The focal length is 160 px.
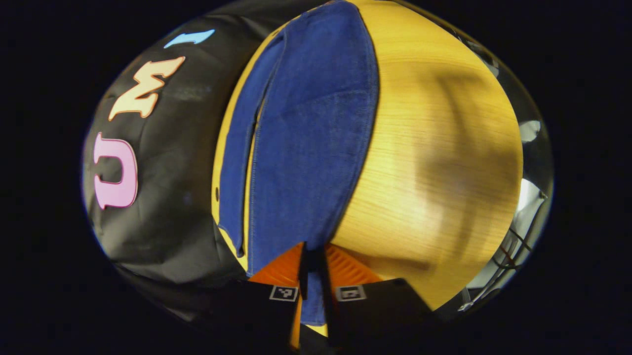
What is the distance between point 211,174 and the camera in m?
0.579

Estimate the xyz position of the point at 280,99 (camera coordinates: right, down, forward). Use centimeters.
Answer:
(-5.1, -13.3, 19.8)

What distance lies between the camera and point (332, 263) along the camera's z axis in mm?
99

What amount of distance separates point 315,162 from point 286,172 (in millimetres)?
46

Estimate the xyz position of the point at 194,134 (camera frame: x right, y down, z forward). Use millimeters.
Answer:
(-483, -207, 467)

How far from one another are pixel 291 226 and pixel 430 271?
0.484 ft

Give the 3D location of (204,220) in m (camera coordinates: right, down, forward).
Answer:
(-0.509, 0.210, 0.569)

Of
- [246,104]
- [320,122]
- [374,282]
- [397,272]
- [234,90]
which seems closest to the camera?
[374,282]

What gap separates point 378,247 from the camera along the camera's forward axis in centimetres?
10.1

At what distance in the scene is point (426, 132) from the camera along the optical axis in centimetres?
8.0

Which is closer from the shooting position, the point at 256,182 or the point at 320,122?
the point at 320,122

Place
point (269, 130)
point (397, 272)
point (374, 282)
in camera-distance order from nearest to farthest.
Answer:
point (374, 282), point (397, 272), point (269, 130)

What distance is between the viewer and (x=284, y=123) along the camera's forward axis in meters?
0.186

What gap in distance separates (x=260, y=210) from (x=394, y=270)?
0.635 ft

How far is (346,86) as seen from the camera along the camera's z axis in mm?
121

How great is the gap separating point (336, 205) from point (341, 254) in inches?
1.80

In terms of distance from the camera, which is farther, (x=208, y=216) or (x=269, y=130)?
(x=208, y=216)

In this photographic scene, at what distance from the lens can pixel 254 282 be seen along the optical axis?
6.7 cm

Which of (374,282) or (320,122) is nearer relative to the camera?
(374,282)

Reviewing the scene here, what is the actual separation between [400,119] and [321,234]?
0.127 meters

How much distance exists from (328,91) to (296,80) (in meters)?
0.072

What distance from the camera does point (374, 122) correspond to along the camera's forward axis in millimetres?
107

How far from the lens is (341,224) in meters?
0.126
